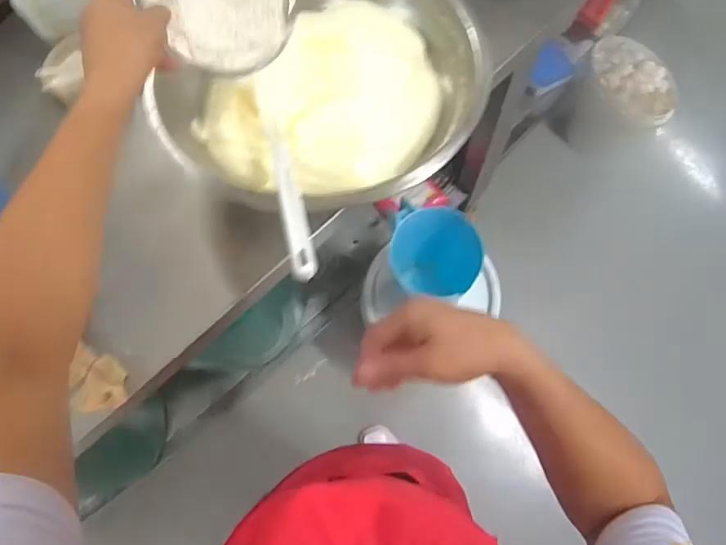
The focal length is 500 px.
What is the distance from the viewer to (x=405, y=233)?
2.878 ft

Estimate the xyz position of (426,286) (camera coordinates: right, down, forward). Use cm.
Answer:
(11.4, 2.5, 88.8)

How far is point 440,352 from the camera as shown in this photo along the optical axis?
37.8cm

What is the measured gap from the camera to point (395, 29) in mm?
627

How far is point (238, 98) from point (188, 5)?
0.648 ft

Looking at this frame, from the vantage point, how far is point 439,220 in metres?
0.861

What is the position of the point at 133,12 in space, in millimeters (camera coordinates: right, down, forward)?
(-166, -203, 317)

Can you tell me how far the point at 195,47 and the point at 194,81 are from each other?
20.3 centimetres

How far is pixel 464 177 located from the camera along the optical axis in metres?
1.330

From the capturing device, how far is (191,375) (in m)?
1.130

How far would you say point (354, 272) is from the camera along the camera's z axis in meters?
1.358

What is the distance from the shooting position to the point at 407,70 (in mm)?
622

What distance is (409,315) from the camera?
40.0 cm

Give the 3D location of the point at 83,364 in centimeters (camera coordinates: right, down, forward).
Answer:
(-34.9, 12.0, 55.6)
